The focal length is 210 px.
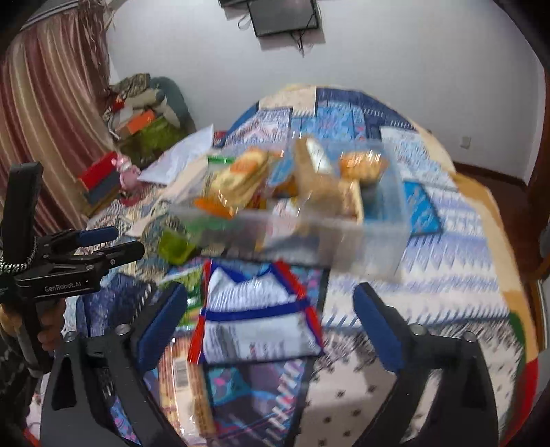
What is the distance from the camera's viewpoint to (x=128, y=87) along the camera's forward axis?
4.104 ft

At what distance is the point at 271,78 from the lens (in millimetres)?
1164

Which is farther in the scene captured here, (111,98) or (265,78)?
(111,98)

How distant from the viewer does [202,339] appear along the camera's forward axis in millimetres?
147

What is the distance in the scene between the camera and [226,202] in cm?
19.7

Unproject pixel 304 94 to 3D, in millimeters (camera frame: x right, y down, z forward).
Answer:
(105, -399, 538)

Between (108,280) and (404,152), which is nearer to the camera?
(108,280)

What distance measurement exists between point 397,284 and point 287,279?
0.374 ft

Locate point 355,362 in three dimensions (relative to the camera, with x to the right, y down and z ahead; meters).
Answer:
(0.069, 0.108, 0.136)

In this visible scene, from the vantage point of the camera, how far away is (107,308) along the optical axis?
0.25 meters

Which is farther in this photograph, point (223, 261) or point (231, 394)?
point (223, 261)

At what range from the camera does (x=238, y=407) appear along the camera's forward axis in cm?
12.6

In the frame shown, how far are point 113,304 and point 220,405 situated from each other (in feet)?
0.77

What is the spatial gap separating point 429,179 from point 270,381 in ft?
1.19

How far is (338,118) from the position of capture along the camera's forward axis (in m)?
0.47

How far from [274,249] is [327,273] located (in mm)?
61

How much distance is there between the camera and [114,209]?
771 mm

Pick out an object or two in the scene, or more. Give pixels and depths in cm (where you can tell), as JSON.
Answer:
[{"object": "curtain", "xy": [45, 131]}, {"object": "green jelly cup", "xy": [175, 248], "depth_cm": 25.5}, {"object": "clear plastic bin", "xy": [385, 237]}, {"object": "long brown biscuit roll", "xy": [318, 175], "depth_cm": 16.7}, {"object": "orange-labelled rice cake", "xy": [241, 175], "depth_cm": 20.9}]
